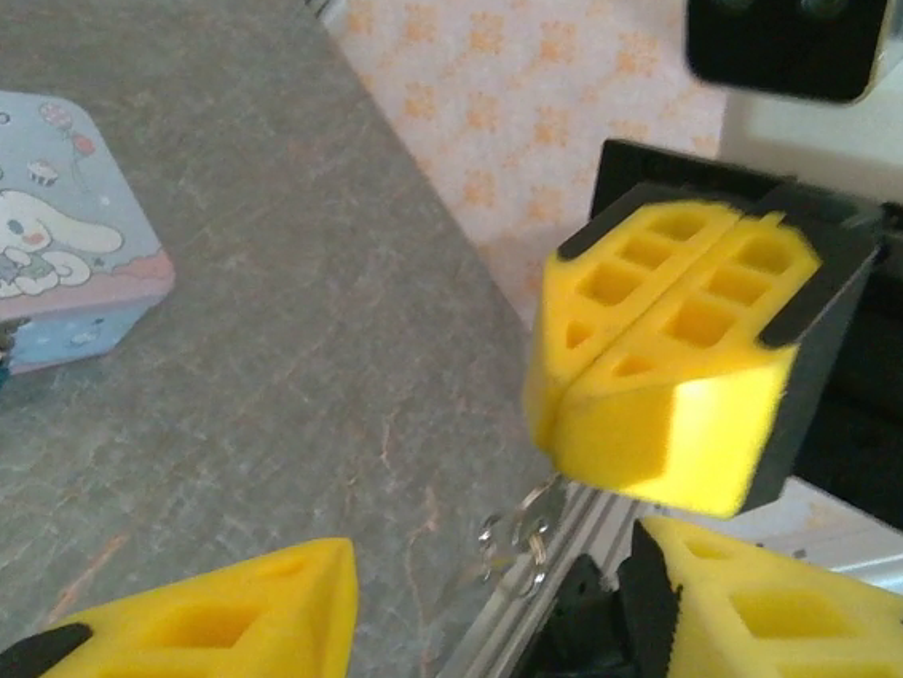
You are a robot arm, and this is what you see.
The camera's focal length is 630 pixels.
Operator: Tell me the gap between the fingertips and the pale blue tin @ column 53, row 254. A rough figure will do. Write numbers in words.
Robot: Two hundred ninety-nine millimetres.
